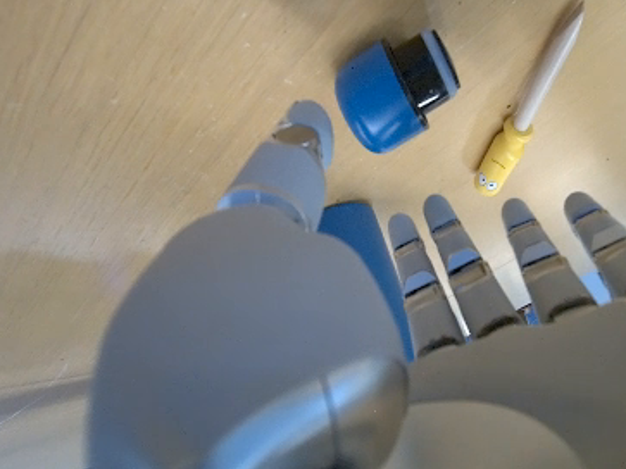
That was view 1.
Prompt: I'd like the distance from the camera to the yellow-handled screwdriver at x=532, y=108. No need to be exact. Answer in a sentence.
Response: The yellow-handled screwdriver at x=532, y=108 has a depth from the camera of 231 millimetres.

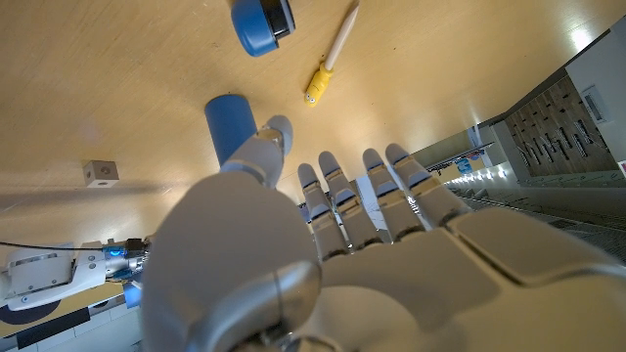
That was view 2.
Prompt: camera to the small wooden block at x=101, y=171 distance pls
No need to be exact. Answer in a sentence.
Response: The distance from the camera to the small wooden block at x=101, y=171 is 351 millimetres.

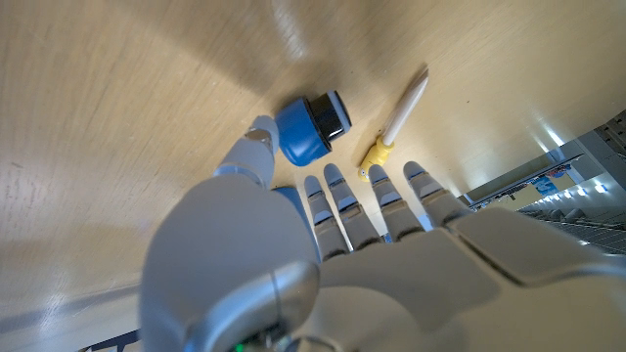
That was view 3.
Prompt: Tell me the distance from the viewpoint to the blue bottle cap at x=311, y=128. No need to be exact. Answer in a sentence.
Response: In camera coordinates, the blue bottle cap at x=311, y=128 has a depth of 149 millimetres.

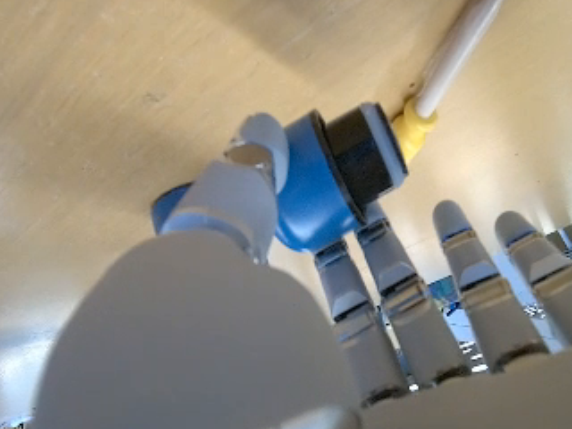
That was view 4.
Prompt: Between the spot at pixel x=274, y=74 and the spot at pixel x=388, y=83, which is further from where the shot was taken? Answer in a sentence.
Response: Looking at the spot at pixel x=388, y=83 and the spot at pixel x=274, y=74, the one further back is the spot at pixel x=388, y=83.

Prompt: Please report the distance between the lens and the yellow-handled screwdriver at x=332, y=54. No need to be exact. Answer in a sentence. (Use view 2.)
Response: The camera depth at the yellow-handled screwdriver at x=332, y=54 is 296 millimetres.

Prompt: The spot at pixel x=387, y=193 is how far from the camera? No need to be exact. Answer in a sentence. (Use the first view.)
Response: Seen from the camera, the spot at pixel x=387, y=193 lies at a depth of 311 millimetres.

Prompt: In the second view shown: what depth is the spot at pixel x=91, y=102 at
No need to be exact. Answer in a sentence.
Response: Relative to the camera, the spot at pixel x=91, y=102 sits at a depth of 248 millimetres.

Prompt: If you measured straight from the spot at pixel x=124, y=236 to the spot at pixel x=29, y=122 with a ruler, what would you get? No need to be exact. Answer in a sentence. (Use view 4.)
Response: The distance separating the spot at pixel x=124, y=236 and the spot at pixel x=29, y=122 is roughly 135 millimetres.

